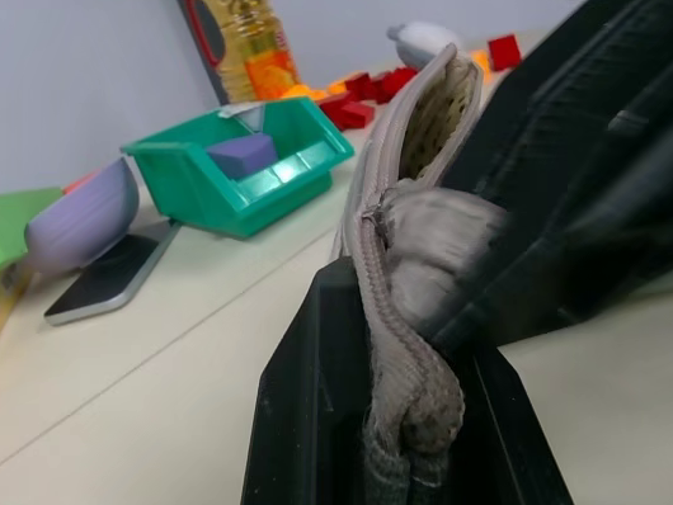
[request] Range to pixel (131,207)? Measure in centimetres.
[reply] 42.4
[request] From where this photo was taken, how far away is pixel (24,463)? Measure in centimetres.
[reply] 23.6
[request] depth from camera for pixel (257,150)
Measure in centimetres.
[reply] 38.9
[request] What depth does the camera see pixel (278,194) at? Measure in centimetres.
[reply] 35.6
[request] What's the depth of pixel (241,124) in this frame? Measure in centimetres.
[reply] 46.6
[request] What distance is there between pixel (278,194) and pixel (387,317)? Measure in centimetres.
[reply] 30.0
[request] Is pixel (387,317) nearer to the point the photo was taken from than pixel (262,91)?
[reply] Yes.
